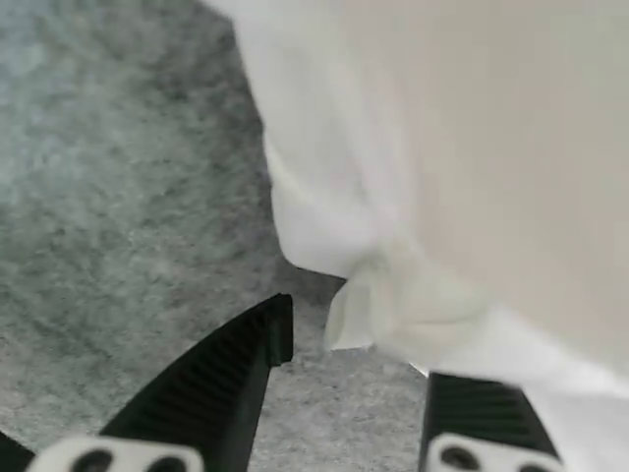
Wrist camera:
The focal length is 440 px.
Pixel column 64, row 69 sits 3in from the camera.
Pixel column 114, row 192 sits 4in from the camera.
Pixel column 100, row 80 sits 4in from the camera.
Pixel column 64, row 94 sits 4in from the camera.
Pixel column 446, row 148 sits 4in from the camera.
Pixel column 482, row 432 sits 3in from the camera.
